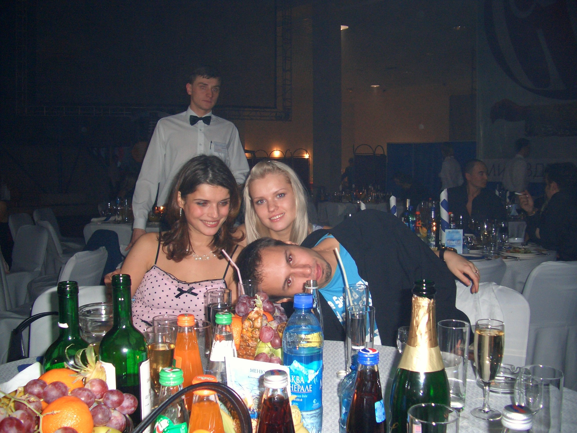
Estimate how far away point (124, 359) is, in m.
0.838
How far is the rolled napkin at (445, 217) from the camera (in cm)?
350.0
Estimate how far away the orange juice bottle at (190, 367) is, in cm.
96.5
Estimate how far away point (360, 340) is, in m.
1.186
